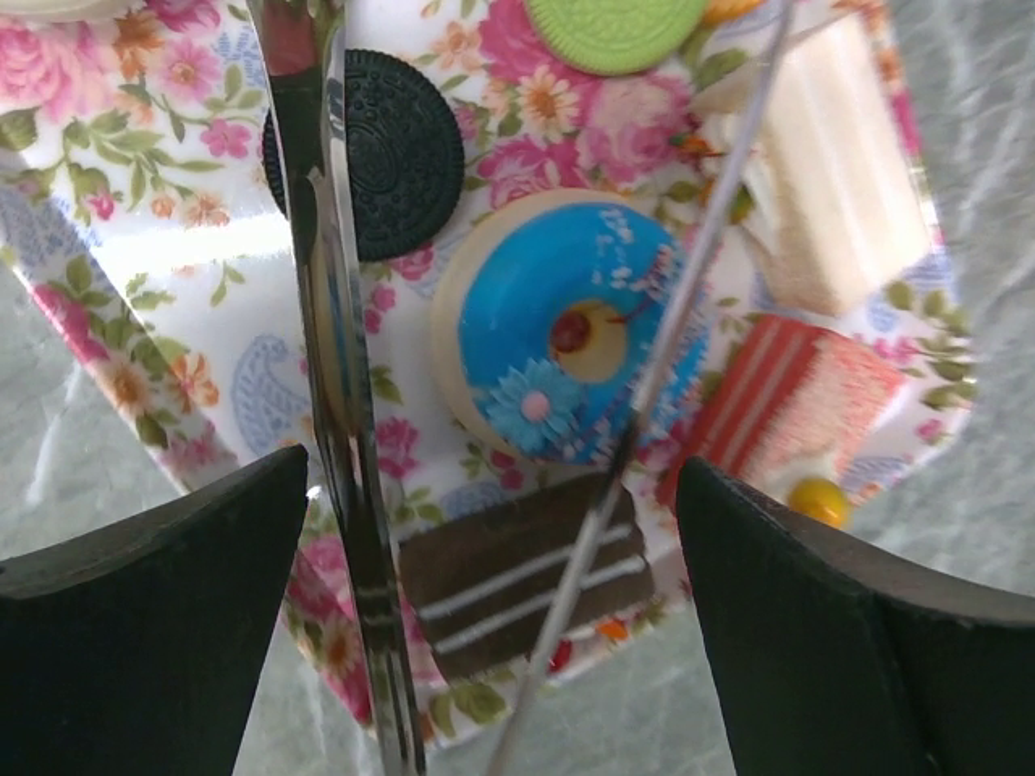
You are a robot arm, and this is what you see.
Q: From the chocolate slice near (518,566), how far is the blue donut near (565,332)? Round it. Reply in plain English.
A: roughly 6 cm
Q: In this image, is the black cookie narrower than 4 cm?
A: yes
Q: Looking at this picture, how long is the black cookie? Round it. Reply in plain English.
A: 4 cm, roughly.
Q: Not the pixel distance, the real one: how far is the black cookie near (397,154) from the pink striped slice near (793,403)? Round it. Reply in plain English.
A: Approximately 11 cm.
